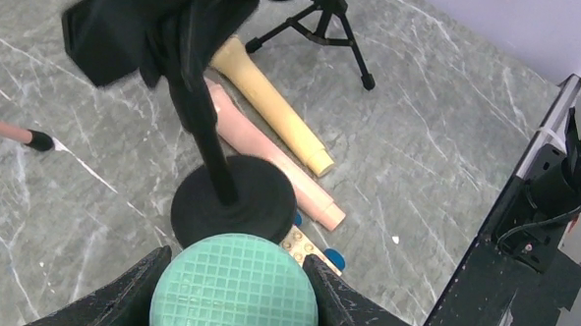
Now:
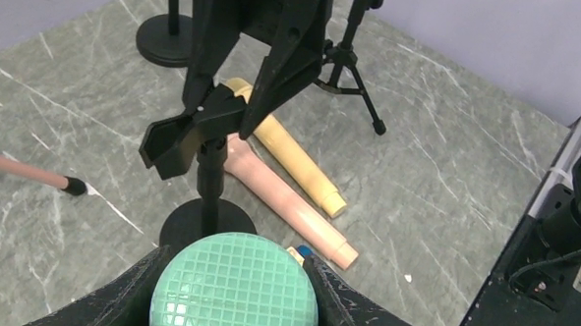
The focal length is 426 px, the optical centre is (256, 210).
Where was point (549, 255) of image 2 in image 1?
[536, 217]
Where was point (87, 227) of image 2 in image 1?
[56, 185]
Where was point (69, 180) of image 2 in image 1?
[33, 134]
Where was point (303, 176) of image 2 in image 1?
[288, 132]
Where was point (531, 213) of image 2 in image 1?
[519, 174]
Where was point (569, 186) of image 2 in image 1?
[559, 146]
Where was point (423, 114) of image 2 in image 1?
[413, 69]
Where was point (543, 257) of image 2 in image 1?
[530, 219]
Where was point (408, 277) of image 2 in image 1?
[395, 238]
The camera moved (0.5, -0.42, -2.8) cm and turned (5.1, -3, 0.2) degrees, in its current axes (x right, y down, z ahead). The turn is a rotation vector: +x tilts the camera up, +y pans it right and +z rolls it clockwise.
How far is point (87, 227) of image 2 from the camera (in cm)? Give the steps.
Same point in image 1: (56, 185)
Lens distortion: small
Corrected for the turn = (56, 185) rotated by (-5.1, 3, -0.2) degrees = (83, 224)
Shift in x = 83 - 87 = -4 px, too small to triangulate
Estimated depth ≈ 47.7 cm
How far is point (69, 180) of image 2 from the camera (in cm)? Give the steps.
Same point in image 1: (33, 134)
Lens distortion: small
Corrected for the turn = (33, 134) rotated by (-5.1, 3, -0.2) degrees = (63, 175)
Shift in x = 63 - 69 = -6 px, too small to triangulate
Estimated depth ≈ 47.7 cm
